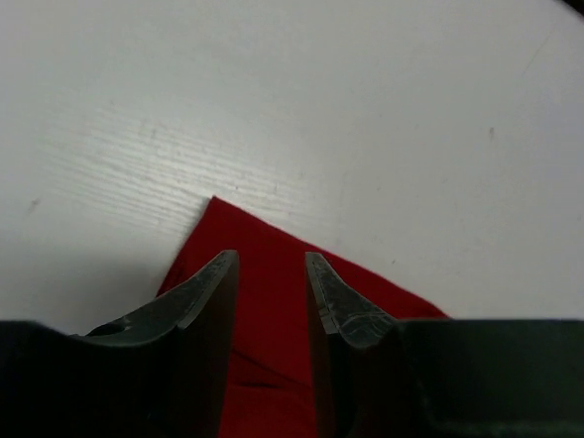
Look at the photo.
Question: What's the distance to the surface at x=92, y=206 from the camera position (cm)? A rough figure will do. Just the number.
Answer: 24

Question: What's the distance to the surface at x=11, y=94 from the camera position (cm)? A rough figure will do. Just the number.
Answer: 22

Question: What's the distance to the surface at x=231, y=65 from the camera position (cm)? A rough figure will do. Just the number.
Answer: 27

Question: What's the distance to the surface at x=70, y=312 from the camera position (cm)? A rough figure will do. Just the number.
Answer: 23

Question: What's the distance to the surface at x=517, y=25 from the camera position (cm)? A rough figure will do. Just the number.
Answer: 39

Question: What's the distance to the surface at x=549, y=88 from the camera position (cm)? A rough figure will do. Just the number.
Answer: 40

